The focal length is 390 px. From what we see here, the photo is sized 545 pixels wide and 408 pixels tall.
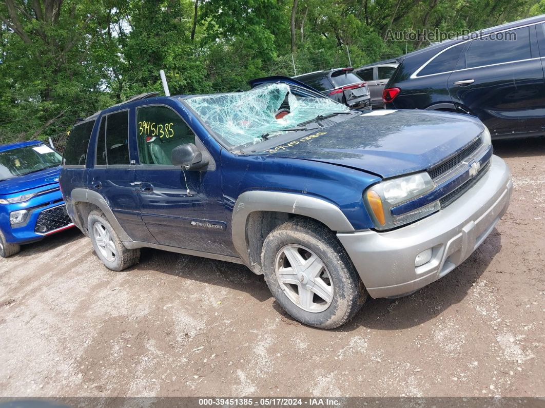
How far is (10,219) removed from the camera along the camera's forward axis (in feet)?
19.6

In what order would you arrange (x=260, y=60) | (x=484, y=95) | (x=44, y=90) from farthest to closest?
(x=260, y=60) → (x=44, y=90) → (x=484, y=95)

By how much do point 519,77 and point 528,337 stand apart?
155 inches

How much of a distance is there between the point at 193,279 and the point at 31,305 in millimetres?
1890

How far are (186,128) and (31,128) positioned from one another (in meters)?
10.5

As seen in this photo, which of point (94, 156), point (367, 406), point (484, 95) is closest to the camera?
point (367, 406)

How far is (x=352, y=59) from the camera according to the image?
70.8 feet

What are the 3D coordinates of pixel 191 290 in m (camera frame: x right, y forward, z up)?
(-0.79, 3.87, -0.85)

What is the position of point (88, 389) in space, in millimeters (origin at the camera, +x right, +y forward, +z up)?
(-1294, 2773, -1303)

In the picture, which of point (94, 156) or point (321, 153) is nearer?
point (321, 153)

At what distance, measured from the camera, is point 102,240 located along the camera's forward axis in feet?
15.6

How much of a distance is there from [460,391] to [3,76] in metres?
14.5

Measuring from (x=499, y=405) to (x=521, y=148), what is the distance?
506cm

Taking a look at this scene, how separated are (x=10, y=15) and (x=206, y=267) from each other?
44.8ft

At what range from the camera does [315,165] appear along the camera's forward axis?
2.49 metres

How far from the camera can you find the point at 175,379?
269 cm

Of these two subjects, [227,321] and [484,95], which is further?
[484,95]

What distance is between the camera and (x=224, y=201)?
3012mm

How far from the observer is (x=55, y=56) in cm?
1245

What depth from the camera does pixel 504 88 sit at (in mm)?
5148

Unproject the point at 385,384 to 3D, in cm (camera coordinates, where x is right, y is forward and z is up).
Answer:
(65, 227, -104)

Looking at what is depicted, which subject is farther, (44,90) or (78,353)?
(44,90)

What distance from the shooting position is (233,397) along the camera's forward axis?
2.42m
